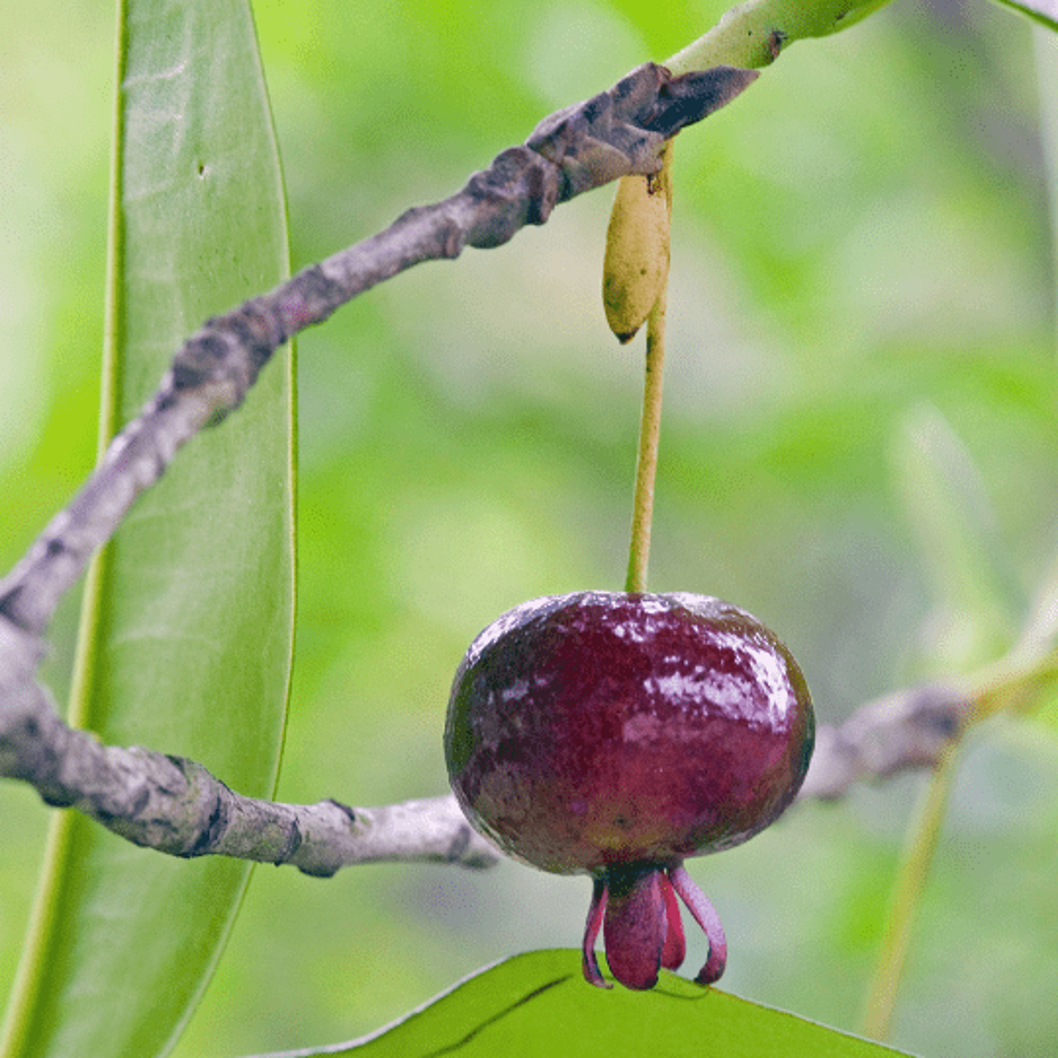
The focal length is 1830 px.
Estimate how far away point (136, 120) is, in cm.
10.8
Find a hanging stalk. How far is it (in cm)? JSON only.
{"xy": [627, 312], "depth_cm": 9.7}
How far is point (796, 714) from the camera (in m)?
0.10
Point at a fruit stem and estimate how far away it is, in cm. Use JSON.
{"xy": [649, 428], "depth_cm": 10.1}
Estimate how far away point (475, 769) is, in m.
0.10
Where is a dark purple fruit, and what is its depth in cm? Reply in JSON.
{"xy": [629, 753], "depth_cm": 9.4}
